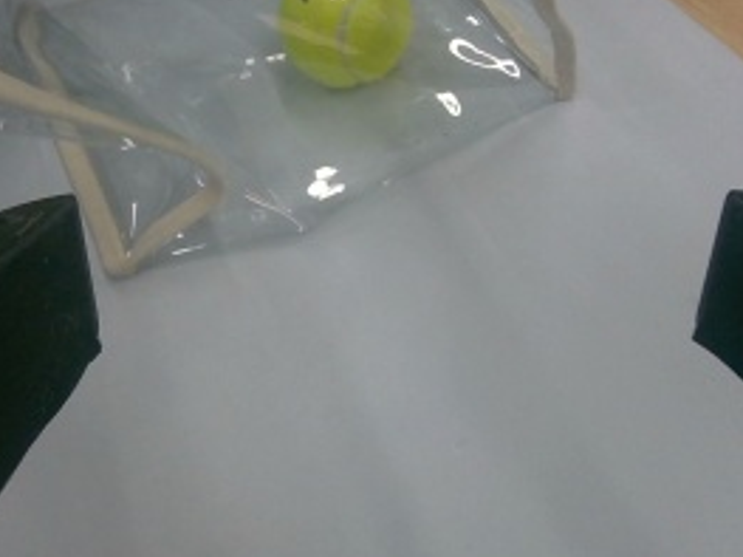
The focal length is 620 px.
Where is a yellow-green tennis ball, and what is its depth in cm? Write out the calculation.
Position in the image: (346, 1)
Edges: (281, 16), (411, 16)
Size in pixels = 411 - 281 = 130 px
True size ≈ 6.4 cm
Distance from the camera = focal length * true size / size in pixels = 620 * 6.4 / 130 = 30.5 cm
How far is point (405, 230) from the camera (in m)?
0.286
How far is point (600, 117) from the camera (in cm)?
32.1
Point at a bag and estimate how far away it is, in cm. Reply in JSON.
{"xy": [86, 15], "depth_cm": 37.0}
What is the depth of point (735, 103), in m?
0.325
